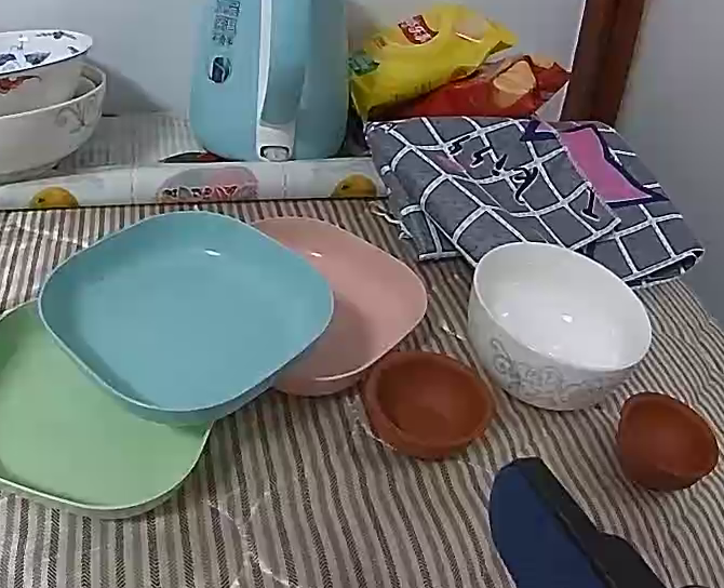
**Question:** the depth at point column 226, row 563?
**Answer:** ~29.0 cm.

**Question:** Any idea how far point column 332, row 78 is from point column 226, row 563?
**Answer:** ~41.5 cm.

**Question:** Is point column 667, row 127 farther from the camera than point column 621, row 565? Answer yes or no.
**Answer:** Yes.

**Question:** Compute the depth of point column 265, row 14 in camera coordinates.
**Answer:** ~49.0 cm.

